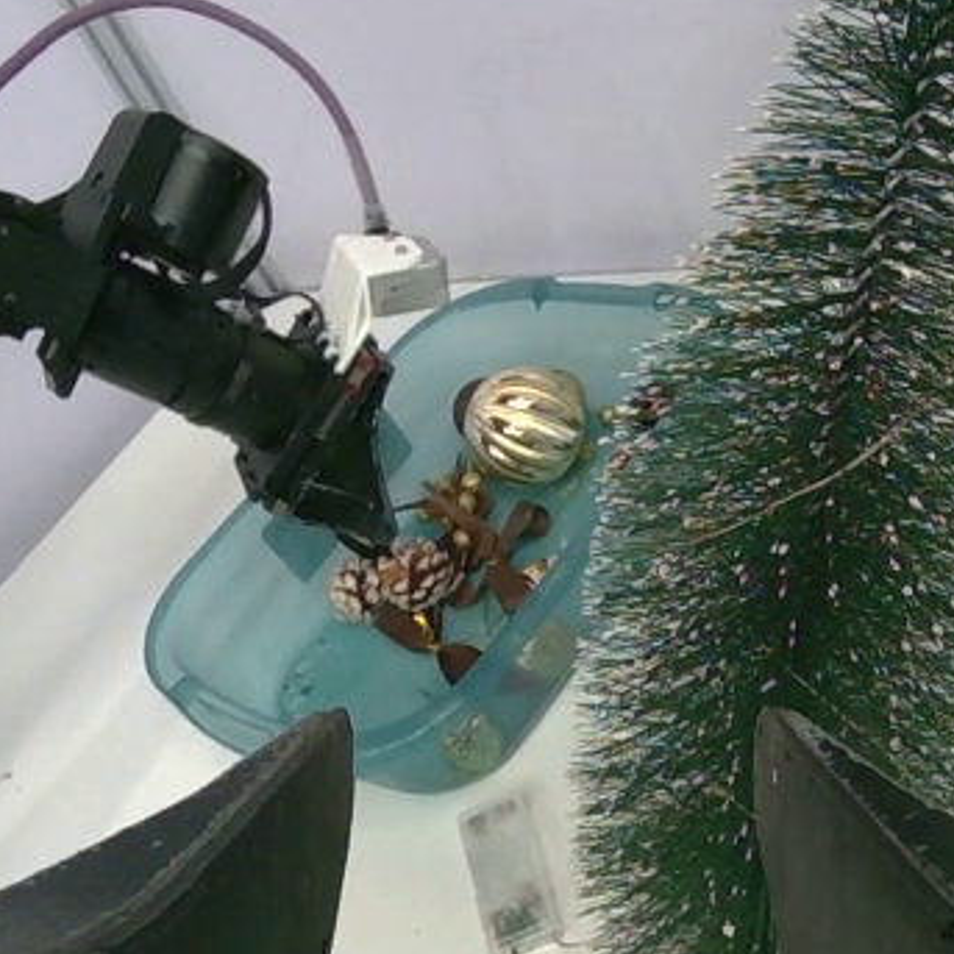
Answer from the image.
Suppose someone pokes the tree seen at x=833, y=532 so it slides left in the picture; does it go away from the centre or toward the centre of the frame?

Toward the centre.

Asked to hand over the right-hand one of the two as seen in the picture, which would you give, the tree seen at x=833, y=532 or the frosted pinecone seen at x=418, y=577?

The tree.

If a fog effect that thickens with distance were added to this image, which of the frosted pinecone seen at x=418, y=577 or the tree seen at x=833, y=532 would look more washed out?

The frosted pinecone.

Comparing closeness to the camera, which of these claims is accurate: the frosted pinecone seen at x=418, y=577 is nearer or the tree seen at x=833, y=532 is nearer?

The tree is nearer.

